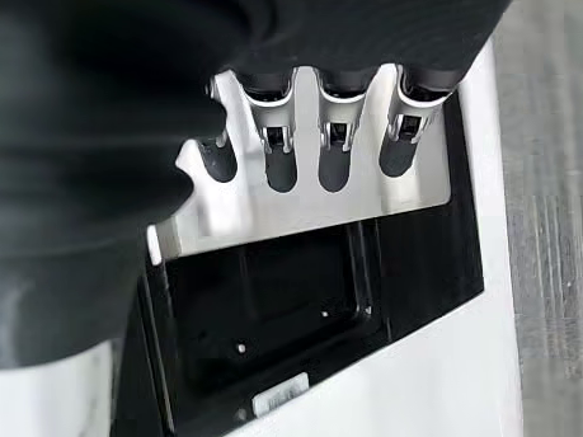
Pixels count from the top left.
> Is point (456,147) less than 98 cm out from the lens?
yes
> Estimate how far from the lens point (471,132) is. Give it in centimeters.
~62.1 cm
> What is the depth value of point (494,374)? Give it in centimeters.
~63.4 cm
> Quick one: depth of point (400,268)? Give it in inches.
~18.3 in
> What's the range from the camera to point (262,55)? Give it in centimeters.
~8.3 cm
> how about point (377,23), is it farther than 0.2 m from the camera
no
